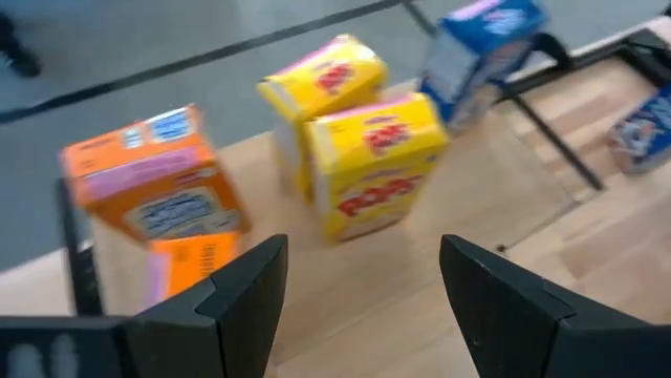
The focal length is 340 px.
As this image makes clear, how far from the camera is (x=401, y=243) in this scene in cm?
28.9

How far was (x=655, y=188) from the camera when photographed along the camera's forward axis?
1.626 ft

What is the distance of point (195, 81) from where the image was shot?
5.663 ft

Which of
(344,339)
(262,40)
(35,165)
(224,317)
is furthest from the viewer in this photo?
(262,40)

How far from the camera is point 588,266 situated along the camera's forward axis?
1.438ft

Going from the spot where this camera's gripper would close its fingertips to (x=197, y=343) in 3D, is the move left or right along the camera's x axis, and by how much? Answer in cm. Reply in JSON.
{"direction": "left", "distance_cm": 3.2}

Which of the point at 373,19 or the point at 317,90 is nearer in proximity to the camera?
the point at 317,90

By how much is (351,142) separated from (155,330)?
0.488 ft

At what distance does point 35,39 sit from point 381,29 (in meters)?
1.894

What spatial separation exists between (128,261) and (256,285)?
252 millimetres

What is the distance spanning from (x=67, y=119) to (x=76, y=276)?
178.6 centimetres

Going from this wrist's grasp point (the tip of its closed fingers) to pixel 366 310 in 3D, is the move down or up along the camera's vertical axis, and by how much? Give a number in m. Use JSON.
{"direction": "down", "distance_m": 0.073}

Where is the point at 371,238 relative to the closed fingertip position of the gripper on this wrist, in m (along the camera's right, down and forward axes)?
(0.019, 0.021, 0.180)

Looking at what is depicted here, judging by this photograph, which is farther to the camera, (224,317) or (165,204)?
(165,204)

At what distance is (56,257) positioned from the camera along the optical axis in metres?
0.417

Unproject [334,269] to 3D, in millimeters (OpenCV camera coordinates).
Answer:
(-2, 63, 277)

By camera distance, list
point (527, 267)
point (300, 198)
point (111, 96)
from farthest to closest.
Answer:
point (111, 96) > point (527, 267) > point (300, 198)

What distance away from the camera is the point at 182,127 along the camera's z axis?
0.187 metres

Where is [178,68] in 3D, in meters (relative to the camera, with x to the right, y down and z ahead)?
(-0.829, -0.642, 1.762)

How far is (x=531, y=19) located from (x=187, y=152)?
249 mm

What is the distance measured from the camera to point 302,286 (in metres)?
0.269

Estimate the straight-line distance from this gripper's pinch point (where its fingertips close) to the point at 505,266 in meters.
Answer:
0.042

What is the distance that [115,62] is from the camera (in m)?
1.770

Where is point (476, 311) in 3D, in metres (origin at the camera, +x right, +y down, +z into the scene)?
(0.035, 0.030, 0.084)

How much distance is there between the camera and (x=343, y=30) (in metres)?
1.938

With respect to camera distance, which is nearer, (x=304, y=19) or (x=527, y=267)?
(x=527, y=267)

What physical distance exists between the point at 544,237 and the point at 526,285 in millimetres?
454
